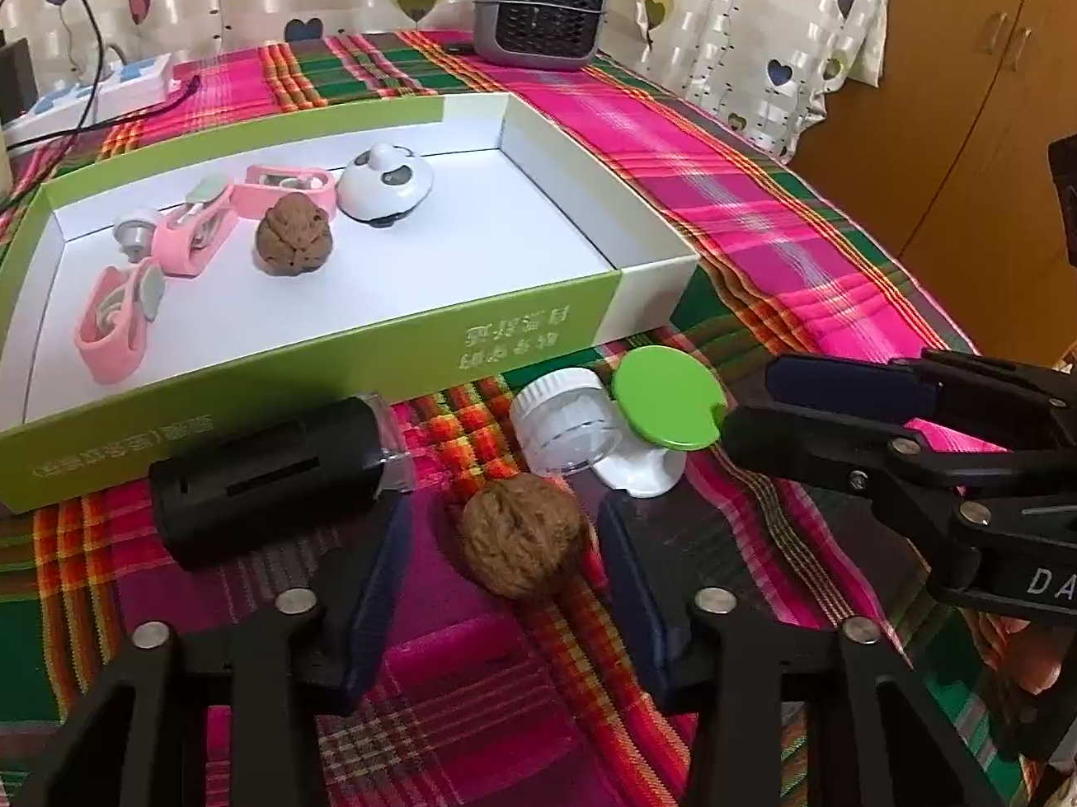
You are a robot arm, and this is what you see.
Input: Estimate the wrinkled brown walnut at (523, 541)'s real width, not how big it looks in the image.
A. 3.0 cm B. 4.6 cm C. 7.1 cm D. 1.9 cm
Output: A. 3.0 cm
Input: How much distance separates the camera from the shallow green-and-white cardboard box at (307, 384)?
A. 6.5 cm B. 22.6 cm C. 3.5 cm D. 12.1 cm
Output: D. 12.1 cm
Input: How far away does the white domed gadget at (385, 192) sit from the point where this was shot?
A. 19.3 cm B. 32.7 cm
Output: A. 19.3 cm
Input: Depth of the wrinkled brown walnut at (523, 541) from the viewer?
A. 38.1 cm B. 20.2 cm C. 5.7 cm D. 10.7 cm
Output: D. 10.7 cm
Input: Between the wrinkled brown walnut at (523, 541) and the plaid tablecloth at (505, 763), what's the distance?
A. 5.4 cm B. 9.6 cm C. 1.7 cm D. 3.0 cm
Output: A. 5.4 cm
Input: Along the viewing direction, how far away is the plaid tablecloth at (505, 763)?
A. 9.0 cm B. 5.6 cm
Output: A. 9.0 cm
